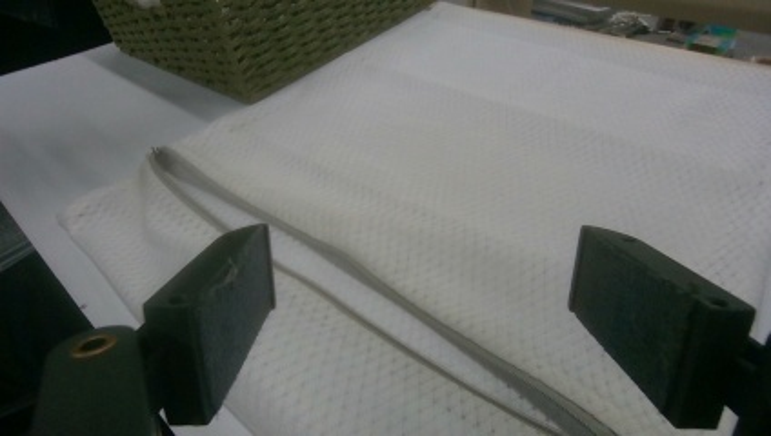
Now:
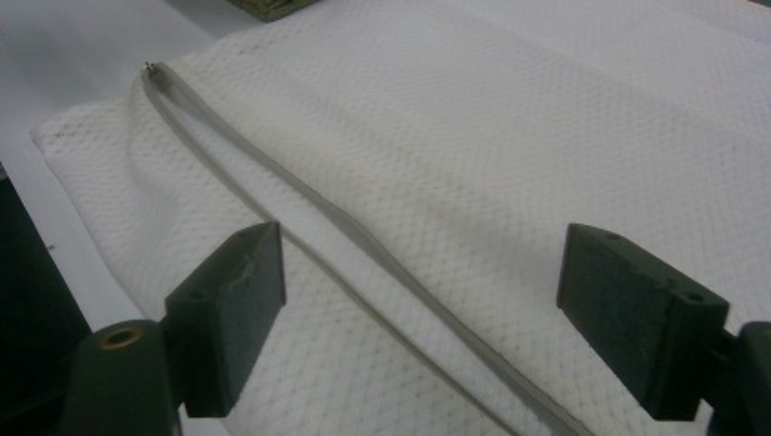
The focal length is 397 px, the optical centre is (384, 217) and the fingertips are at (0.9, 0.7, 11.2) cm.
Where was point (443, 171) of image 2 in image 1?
[409, 203]
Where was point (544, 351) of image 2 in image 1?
[529, 342]
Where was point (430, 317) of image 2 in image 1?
[410, 319]
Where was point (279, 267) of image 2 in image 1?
[267, 272]
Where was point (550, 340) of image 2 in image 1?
[531, 333]
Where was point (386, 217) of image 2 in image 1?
[365, 244]
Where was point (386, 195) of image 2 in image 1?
[363, 227]
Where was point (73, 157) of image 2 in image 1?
[95, 231]
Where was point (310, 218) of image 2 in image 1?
[302, 255]
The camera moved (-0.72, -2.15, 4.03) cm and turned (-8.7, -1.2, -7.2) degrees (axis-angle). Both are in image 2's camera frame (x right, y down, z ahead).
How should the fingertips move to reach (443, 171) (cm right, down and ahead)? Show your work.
In image 1: (409, 203)
Lens distortion: small
With the camera's turn undone = (409, 203) rotated by (8.7, 1.2, 7.2) degrees = (423, 146)
Shift in y = 146 − 171 = -25 px
Pixels from centre = 146 − 217 = -71 px
Depth = (focal length × move down − pixels from centre × move ahead) ÷ shift = (397 × (-2.15) − (-71) × 4.03) ÷ (-25) = (-853.55 − (-286.13)) ÷ (-25) = -567.42 ÷ (-25) = 22.7 cm
Right of the camera = (x − centre x) × depth ÷ focal length = (443 − 384) × 22.7 ÷ 397 = 3.4 cm
Down from the camera = (y − centre y) × depth ÷ focal length = (171 − 217) × 22.7 ÷ 397 = -2.6 cm
Offset = (right, down, depth) − fingertips = (3.4, -2.6, 22.7) − (0.9, 0.7, 11.2) = (2.5, -3.3, 11.5) cm
Between the fingers? no
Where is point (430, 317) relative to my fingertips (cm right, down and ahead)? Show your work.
In image 1: (410, 319)
Lens distortion: small
With the camera's turn undone = (410, 319) rotated by (8.7, 1.2, 7.2) degrees = (409, 260)
Shift in y = 260 − 317 = -57 px
Pixels from centre = 260 − 217 = 43 px
Depth = (focal length × move down − pixels from centre × move ahead) ÷ shift = (397 × (-2.15) − 43 × 4.03) ÷ (-57) = (-853.55 − 173.29) ÷ (-57) = -1026.84 ÷ (-57) = 18.0 cm
Right of the camera = (x − centre x) × depth ÷ focal length = (430 − 384) × 18.0 ÷ 397 = 2.1 cm
Down from the camera = (y − centre y) × depth ÷ focal length = (317 − 217) × 18.0 ÷ 397 = 4.5 cm
Offset = (right, down, depth) − fingertips = (2.1, 4.5, 18.0) − (0.9, 0.7, 11.2) = (1.2, 3.8, 6.8) cm
Between the fingers? no
